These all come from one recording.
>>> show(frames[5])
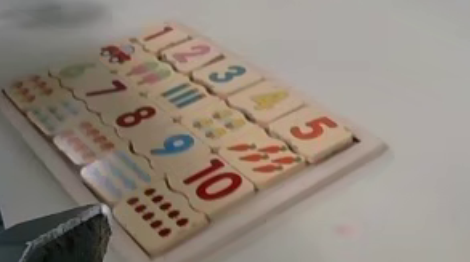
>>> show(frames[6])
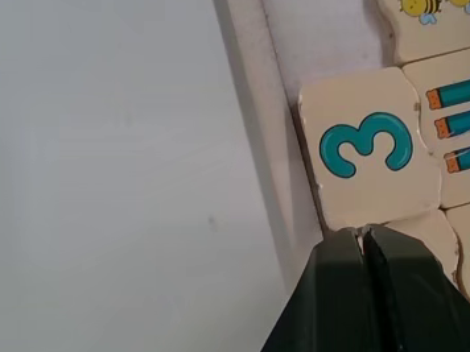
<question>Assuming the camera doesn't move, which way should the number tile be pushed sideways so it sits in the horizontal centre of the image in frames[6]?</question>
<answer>Left.</answer>
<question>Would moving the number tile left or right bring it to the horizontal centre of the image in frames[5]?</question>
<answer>Right.</answer>
